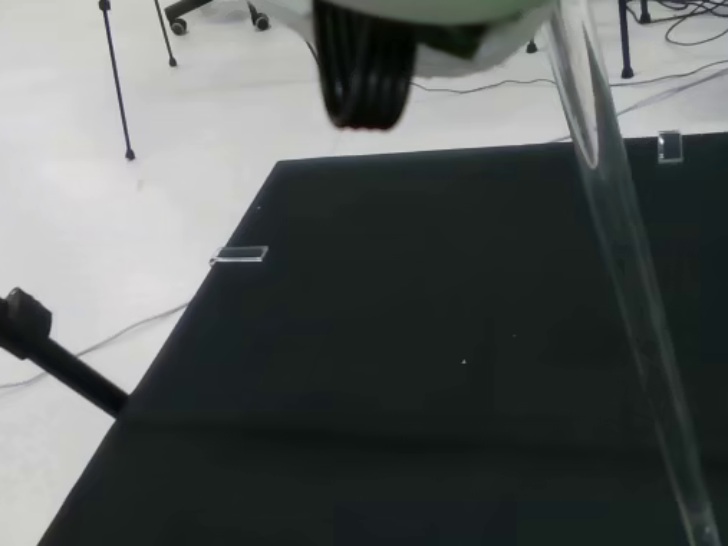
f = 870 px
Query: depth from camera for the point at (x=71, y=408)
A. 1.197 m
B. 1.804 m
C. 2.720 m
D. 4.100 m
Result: B
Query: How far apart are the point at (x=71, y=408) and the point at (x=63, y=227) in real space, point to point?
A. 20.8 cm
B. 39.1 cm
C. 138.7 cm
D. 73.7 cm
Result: D
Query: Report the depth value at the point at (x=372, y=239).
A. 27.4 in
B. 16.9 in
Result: A
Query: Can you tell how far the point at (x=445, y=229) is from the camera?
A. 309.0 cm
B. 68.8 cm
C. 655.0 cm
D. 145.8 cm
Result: B
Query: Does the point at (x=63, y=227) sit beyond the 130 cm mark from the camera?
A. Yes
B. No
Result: A
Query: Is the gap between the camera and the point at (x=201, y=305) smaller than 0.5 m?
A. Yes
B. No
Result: B
